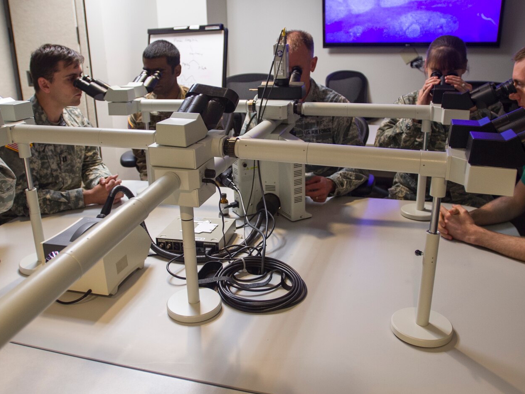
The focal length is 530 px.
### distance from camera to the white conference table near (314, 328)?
1.25 metres

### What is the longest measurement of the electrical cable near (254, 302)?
0.24 metres

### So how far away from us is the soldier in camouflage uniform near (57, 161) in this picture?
2.09 metres

